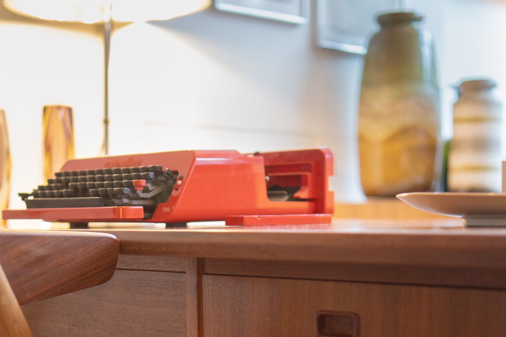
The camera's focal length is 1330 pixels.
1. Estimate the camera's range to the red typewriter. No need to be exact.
1.7 meters
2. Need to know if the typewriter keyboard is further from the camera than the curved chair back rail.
yes
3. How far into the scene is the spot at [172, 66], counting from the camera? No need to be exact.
2.5 meters
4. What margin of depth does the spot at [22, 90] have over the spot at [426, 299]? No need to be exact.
1.0 meters
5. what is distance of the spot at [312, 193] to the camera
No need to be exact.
1.8 meters
